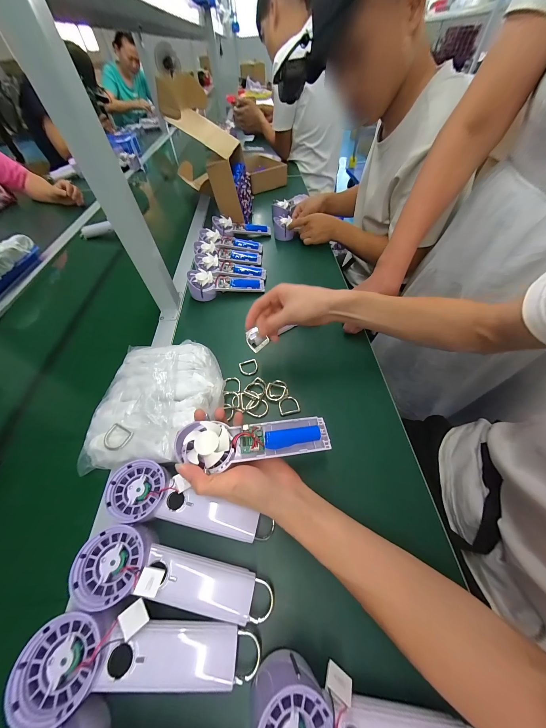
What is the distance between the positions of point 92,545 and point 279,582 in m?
0.206

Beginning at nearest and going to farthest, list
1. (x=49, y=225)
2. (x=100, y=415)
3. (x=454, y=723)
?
(x=454, y=723)
(x=100, y=415)
(x=49, y=225)

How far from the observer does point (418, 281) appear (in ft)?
1.744

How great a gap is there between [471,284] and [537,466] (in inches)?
12.63

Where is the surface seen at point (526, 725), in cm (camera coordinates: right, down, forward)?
(17.2, 24.5, 15.6)

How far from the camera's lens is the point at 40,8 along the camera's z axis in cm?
22.0

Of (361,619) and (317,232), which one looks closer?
(361,619)

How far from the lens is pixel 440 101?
44.8 cm

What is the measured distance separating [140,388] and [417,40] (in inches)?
31.72

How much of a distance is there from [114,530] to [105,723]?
0.465 ft

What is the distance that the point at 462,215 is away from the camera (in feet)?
1.449

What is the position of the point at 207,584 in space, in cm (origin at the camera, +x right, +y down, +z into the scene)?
(-6.6, 22.4, 23.5)

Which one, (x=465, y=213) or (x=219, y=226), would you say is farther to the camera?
(x=219, y=226)

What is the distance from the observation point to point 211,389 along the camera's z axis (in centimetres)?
35.6

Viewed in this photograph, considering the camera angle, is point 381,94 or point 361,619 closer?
point 361,619

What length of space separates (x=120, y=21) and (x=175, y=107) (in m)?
1.538

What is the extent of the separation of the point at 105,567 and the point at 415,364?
0.685 metres

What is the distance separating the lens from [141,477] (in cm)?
27.5

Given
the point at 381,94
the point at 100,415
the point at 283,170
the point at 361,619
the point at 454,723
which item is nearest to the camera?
the point at 454,723

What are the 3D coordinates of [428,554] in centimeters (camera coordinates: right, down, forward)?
(17.8, 21.9, 26.5)

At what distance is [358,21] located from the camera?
38.0cm

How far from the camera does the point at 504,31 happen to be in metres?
0.297

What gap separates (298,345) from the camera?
470 millimetres
